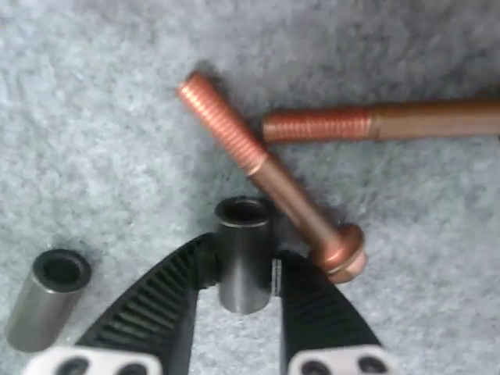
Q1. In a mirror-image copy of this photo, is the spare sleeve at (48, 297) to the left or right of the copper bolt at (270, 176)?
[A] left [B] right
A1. B

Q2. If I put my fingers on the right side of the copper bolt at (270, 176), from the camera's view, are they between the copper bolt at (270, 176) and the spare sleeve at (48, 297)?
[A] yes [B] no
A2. B

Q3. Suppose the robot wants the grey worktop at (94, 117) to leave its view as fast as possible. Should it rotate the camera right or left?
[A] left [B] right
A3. B

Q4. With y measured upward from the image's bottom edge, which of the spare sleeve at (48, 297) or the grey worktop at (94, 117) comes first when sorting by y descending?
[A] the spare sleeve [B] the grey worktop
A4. B

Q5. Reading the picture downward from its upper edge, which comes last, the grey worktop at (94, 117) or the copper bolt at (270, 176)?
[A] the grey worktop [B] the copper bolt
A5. B

